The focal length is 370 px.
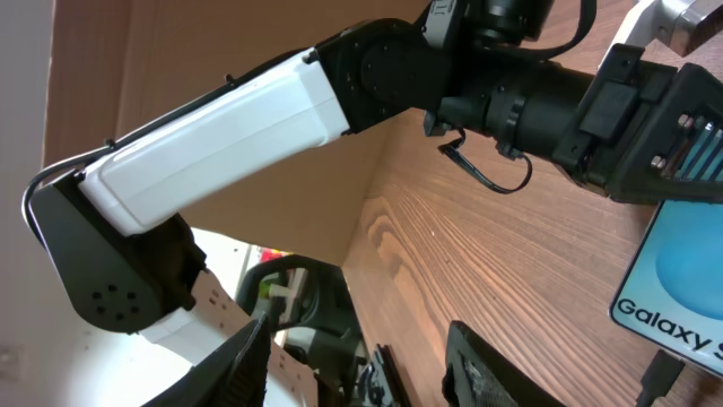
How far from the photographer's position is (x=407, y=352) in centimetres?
52.5

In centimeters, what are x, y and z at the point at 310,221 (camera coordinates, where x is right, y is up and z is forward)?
(-11.9, -4.6, 91.5)

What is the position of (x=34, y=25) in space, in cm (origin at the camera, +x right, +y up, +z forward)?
(-144.7, 79.3, 162.8)

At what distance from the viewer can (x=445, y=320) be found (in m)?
0.451

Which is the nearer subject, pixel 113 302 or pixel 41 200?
pixel 41 200

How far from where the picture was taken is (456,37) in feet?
0.743

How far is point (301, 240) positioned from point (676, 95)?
2.702ft

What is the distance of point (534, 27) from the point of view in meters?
0.230

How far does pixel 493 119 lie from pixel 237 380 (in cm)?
21.5

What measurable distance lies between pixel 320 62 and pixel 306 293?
1666mm

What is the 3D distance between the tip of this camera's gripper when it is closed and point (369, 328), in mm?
617

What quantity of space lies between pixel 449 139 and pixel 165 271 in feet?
1.428

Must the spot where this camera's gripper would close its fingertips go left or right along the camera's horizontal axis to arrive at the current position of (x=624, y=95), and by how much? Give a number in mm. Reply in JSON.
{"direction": "right", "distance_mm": 129}

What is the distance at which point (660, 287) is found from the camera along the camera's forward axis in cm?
20.7

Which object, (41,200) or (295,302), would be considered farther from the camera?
(295,302)

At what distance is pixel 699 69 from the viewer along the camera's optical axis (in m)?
0.165

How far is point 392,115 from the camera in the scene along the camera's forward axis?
23.6cm

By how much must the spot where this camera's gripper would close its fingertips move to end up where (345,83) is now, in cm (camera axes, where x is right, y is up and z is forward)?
(-0.8, 10.8, 13.0)

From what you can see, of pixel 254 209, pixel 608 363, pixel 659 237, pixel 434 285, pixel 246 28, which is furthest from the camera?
pixel 254 209

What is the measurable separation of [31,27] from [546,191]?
7.286 feet

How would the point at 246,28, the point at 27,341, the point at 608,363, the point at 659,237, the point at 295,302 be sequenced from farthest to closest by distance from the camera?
the point at 27,341 > the point at 295,302 > the point at 246,28 > the point at 608,363 > the point at 659,237

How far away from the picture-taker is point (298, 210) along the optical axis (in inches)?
35.47

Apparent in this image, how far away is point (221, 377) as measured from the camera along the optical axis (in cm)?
6.4

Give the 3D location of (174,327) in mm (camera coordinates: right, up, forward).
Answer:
(-149, -101, 296)

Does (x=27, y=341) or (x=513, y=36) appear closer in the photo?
(x=513, y=36)

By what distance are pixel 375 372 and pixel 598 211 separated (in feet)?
1.255

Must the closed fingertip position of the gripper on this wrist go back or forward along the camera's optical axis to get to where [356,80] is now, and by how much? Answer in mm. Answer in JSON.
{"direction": "forward", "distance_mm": 130}
